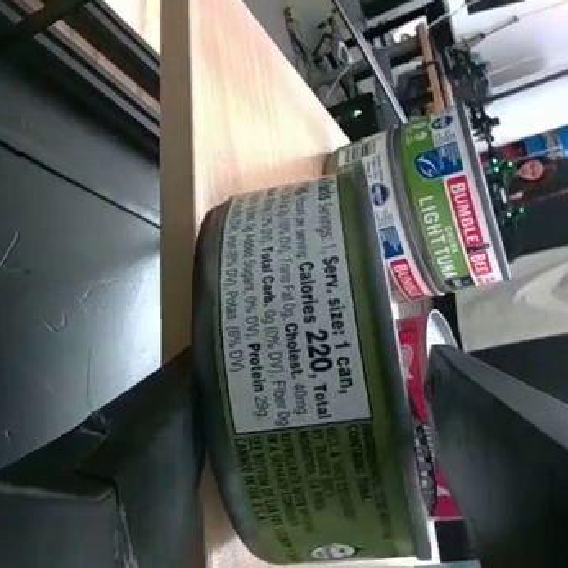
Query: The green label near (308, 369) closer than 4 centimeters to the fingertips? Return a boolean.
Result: True
